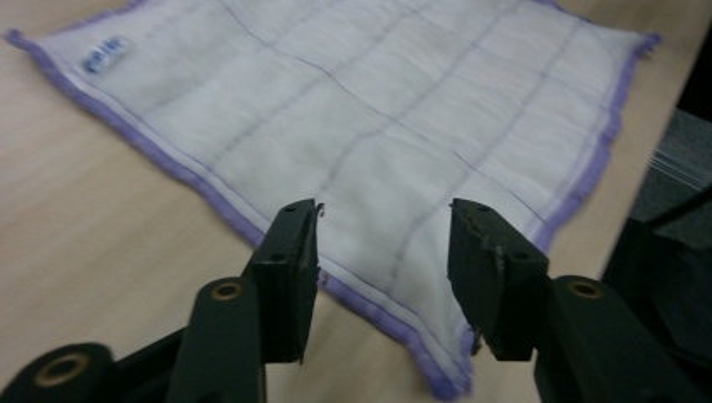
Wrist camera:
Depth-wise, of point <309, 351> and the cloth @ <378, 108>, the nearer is point <309, 351>.
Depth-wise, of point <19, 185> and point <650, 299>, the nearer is point <19, 185>.
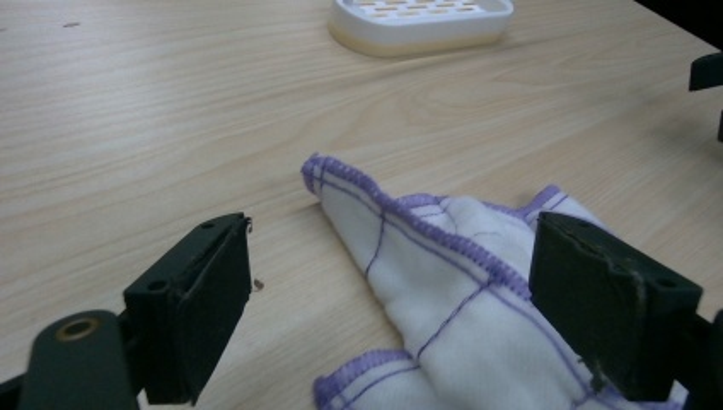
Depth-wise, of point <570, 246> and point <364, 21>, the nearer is point <570, 246>.
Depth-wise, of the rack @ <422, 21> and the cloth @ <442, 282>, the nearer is the cloth.
